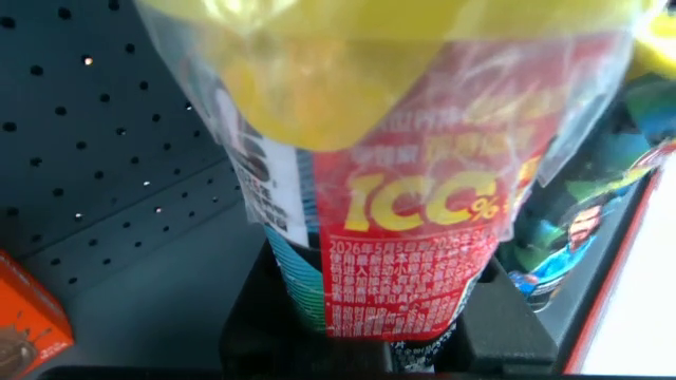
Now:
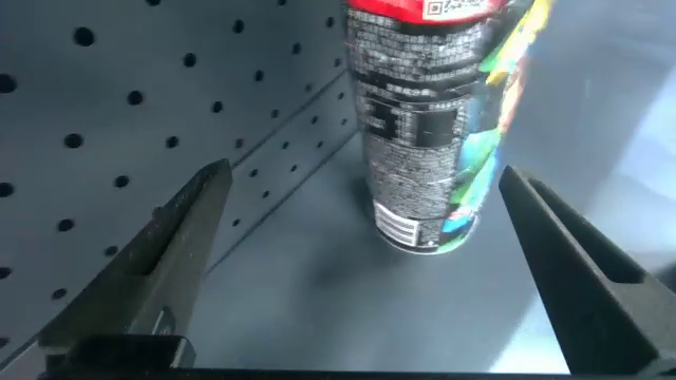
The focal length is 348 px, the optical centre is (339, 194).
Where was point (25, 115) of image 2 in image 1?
[145, 100]
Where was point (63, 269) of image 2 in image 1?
[122, 186]
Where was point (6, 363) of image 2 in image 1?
[73, 235]
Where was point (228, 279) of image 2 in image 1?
[202, 235]
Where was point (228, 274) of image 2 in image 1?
[203, 232]
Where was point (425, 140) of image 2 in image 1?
moved
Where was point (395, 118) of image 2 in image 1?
moved
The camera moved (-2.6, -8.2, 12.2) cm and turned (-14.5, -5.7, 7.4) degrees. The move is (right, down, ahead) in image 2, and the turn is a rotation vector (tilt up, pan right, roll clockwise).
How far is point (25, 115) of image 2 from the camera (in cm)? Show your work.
Same point in image 1: (145, 100)
Lens distortion: small
Corrected for the turn = (145, 100) rotated by (14.5, 5.7, -7.4) degrees = (156, 31)
Parallax in x = 156 − 25 = 131 px
Pixels from centre = 156 − 339 = -183 px
Depth = (focal length × move right − pixels from centre × move ahead) ÷ parallax = (348 × (-2.6) − (-183) × 12.2) ÷ 131 = (-904.8 − (-2232.6)) ÷ 131 = 1327.8 ÷ 131 = 10.1 cm
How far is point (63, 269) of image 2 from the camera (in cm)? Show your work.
Same point in image 1: (122, 186)
Lens distortion: small
Corrected for the turn = (122, 186) rotated by (14.5, 5.7, -7.4) degrees = (157, 124)
Parallax in y = 124 − 269 = -145 px
Pixels from centre = 124 − 194 = -70 px
Depth = (focal length × move down − pixels from centre × move ahead) ÷ parallax = (348 × (-8.2) − (-70) × 12.2) ÷ (-145) = (-2853.6 − (-854)) ÷ (-145) = -1999.6 ÷ (-145) = 13.8 cm
